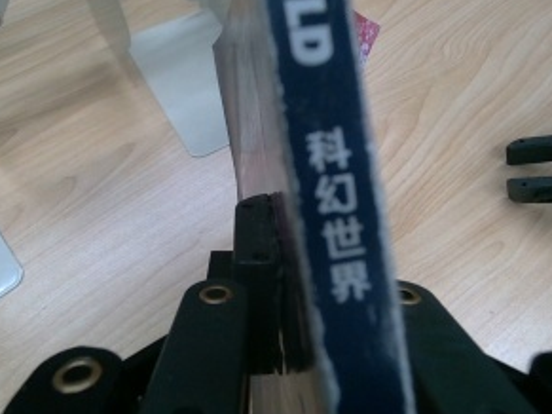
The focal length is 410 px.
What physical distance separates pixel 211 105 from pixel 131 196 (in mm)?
99

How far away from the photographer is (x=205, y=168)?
12.27 inches

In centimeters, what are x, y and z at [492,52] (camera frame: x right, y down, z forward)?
(19.9, -14.3, 39.5)

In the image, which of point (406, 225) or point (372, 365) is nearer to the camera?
point (372, 365)

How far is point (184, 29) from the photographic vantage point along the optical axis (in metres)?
0.36

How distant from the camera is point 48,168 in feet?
0.96

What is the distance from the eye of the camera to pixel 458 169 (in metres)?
0.34

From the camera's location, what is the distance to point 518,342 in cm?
29.3

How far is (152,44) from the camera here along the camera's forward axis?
349mm

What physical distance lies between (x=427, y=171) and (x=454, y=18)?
0.18 m

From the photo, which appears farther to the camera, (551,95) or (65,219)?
(551,95)

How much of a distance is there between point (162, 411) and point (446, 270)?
0.958ft

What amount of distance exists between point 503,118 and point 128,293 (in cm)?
33.7

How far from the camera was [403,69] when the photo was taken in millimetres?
374

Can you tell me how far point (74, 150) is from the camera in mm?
302

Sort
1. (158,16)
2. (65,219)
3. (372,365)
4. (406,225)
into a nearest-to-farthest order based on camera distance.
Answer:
(372,365)
(65,219)
(406,225)
(158,16)

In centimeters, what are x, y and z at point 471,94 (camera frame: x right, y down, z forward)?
(17.0, -9.9, 37.3)

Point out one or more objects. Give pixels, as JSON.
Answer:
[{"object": "magazine", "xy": [317, 168]}]
